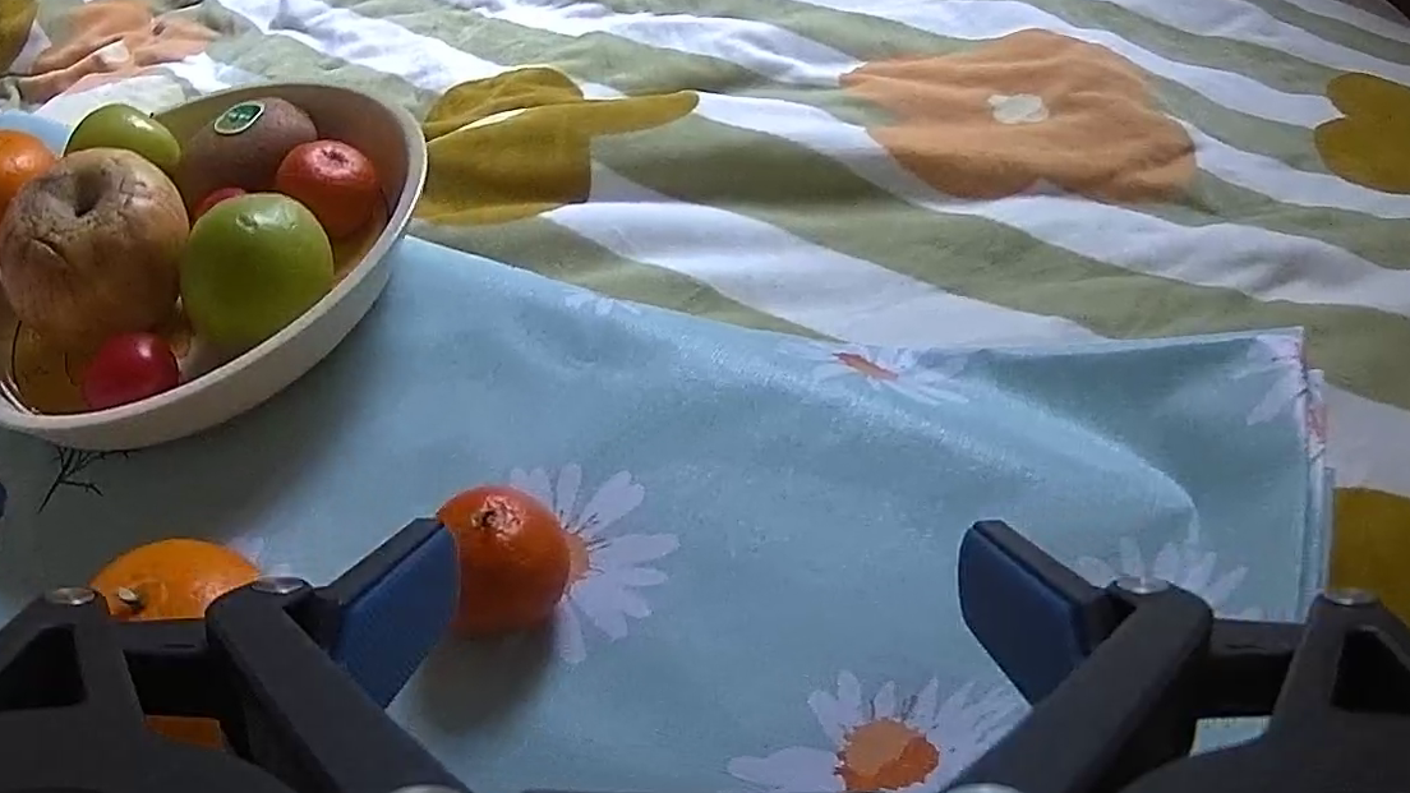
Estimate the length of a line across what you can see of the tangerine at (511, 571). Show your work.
Real span ≈ 3.4 cm
Endpoints: (499, 486), (519, 628)
Span in the image = √((519 - 499)² + (628 - 486)²) = 143 px
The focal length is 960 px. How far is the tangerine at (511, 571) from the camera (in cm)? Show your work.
Distance from the camera = focal length · real span / span in the image = 960 · 3.4 / 143 = 22.8 cm
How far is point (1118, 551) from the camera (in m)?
0.23
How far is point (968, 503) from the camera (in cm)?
24.3
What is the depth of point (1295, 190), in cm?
61.8
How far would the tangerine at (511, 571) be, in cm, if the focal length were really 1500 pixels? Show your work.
Distance from the camera = focal length · real span / span in the image = 1500 · 3.4 / 143 = 35.7 cm
